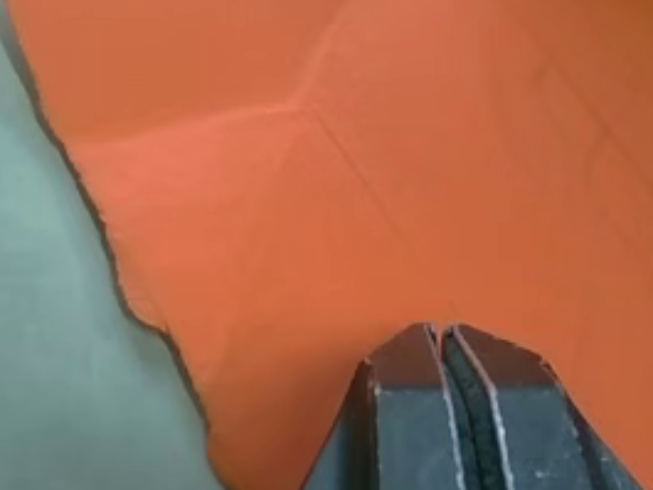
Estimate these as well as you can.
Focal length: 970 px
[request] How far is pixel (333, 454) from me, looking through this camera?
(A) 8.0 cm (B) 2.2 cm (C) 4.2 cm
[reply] (A)
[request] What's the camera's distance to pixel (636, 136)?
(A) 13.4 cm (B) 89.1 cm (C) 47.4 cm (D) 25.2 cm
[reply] (A)
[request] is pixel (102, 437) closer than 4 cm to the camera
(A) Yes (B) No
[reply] (B)
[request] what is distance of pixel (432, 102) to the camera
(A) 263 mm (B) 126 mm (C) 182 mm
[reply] (B)
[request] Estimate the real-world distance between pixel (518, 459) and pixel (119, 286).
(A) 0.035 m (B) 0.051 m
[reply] (B)
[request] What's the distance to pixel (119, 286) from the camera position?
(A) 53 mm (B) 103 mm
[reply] (B)
